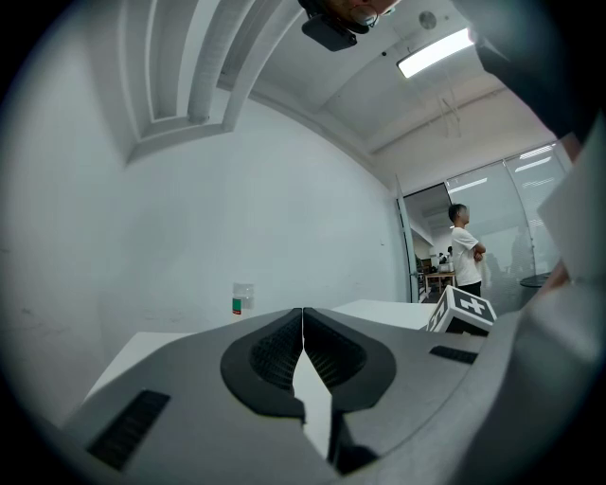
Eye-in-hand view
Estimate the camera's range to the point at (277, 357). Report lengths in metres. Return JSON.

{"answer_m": 0.073}

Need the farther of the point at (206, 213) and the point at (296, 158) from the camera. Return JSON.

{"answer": "point at (296, 158)"}

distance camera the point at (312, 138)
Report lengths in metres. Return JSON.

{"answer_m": 1.296}

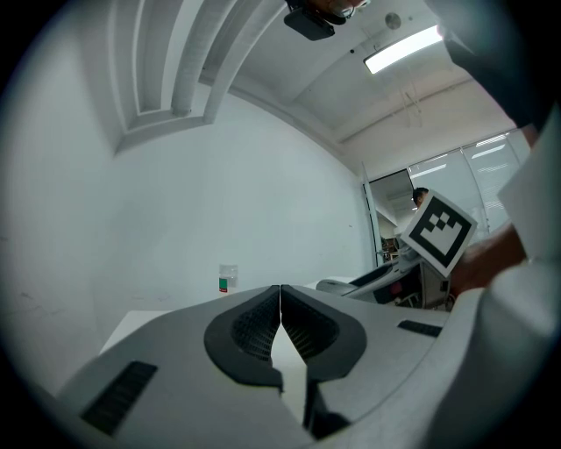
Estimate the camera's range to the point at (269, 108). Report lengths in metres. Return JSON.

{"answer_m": 1.477}

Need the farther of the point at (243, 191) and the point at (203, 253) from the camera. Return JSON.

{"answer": "point at (243, 191)"}

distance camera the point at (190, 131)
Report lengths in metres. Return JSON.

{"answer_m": 0.688}

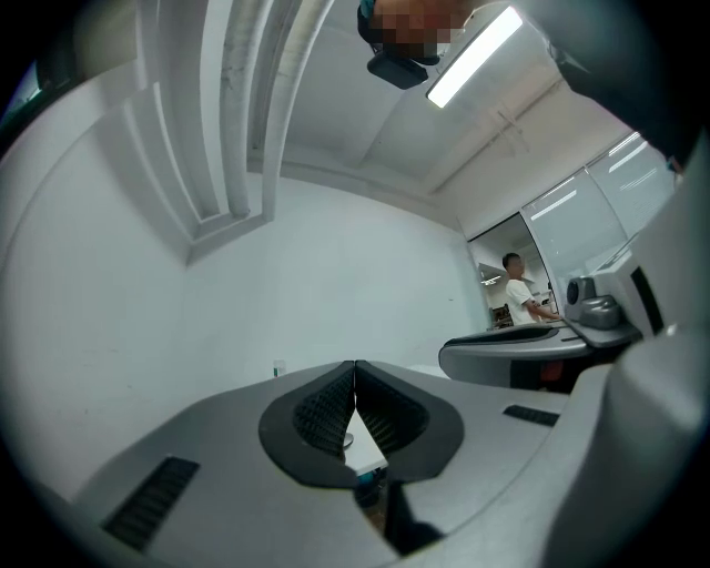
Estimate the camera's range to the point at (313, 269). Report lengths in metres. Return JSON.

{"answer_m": 1.185}

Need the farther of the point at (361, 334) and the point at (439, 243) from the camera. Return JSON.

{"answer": "point at (439, 243)"}

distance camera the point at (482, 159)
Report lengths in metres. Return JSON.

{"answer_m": 2.052}

